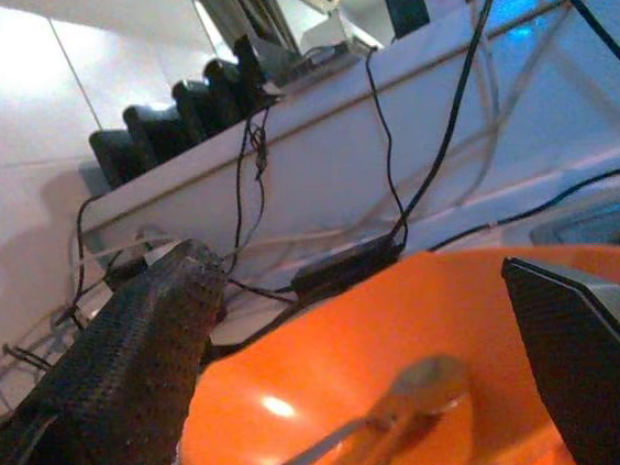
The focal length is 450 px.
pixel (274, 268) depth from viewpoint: 0.63 m.
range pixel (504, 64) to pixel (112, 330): 0.49 m.
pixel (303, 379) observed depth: 0.26 m.
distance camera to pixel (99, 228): 0.73 m.
